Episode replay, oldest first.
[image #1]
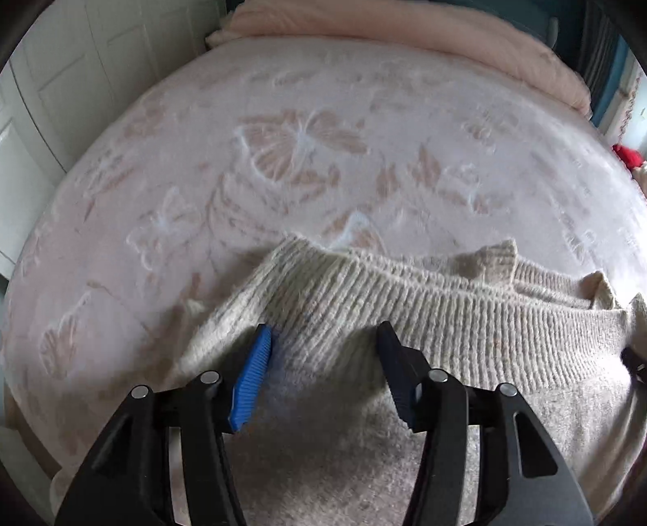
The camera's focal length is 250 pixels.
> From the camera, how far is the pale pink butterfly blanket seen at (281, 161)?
It's about 7.5 inches away.
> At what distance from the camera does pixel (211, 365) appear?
About 3.9 inches from the camera.
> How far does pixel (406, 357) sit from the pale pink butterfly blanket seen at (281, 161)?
They're about 6.7 inches apart.
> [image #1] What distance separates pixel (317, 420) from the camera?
Around 3.7 inches.
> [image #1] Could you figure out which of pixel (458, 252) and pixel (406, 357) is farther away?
I think pixel (458, 252).
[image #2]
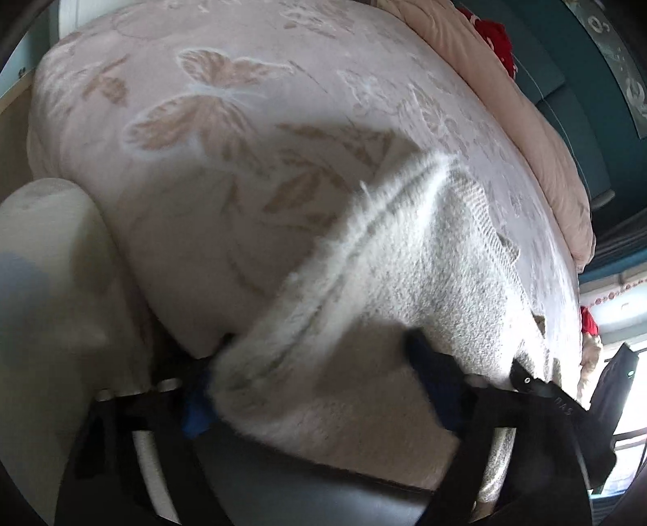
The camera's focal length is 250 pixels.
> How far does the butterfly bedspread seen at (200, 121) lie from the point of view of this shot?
4.4 inches, roughly.
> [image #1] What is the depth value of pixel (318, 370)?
Estimated at 4.1 inches.
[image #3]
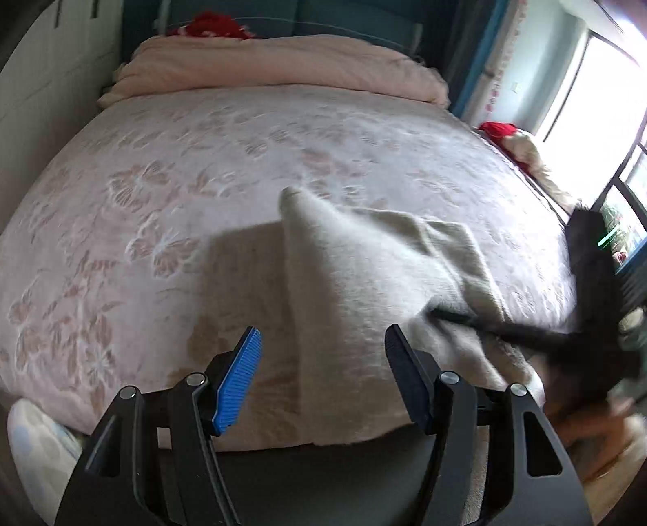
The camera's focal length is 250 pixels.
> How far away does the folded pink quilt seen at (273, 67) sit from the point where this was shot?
Its depth is about 29.3 inches.
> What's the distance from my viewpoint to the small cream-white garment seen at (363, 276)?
8.4 inches from the camera.
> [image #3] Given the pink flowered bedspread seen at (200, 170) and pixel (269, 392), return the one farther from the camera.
the pink flowered bedspread seen at (200, 170)
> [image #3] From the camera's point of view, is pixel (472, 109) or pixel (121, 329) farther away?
Pixel (472, 109) lies farther out.
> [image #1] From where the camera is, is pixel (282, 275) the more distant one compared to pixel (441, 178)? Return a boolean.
false
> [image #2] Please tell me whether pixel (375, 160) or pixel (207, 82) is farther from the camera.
Pixel (375, 160) is further.
